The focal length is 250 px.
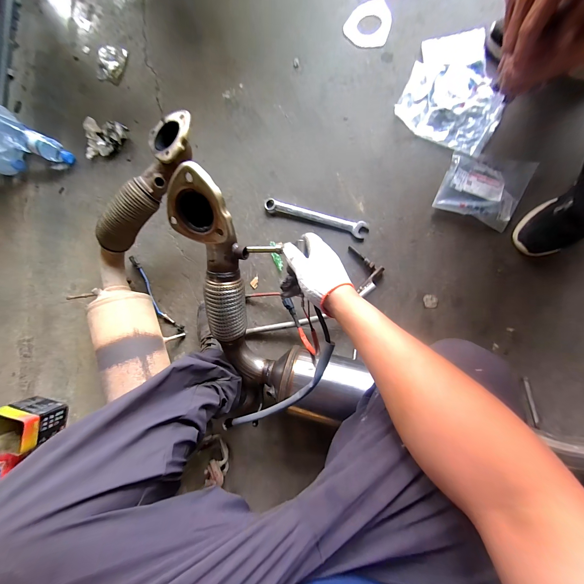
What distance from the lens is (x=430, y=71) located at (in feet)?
2.04

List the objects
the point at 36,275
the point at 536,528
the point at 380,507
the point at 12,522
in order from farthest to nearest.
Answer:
the point at 36,275 → the point at 380,507 → the point at 12,522 → the point at 536,528

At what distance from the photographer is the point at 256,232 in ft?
2.26

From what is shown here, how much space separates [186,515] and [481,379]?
39.7 cm

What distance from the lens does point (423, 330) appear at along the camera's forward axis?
2.012 ft

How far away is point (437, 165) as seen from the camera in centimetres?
61.5

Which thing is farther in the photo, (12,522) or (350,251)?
(350,251)

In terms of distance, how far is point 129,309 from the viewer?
1.985 feet

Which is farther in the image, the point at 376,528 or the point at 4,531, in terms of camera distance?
the point at 376,528

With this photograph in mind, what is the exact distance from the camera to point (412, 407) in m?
0.27

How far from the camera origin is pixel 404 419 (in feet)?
0.91

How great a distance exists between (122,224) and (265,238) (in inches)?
13.03

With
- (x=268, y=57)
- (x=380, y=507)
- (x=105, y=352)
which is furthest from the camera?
(x=268, y=57)

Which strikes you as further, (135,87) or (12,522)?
(135,87)

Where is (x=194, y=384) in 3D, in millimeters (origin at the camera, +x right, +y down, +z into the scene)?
(-195, 186, 506)

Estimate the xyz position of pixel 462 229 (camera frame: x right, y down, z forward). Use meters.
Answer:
(0.408, -0.150, 0.603)

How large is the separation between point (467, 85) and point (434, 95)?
0.07 metres

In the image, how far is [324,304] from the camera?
0.37 m

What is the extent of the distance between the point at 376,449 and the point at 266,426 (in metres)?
0.44

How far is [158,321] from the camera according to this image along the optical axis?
2.283 ft

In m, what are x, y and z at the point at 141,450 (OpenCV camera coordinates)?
(-0.192, 0.201, 0.320)

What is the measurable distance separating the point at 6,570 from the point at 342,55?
1.02m

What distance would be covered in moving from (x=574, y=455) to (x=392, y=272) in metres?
0.47
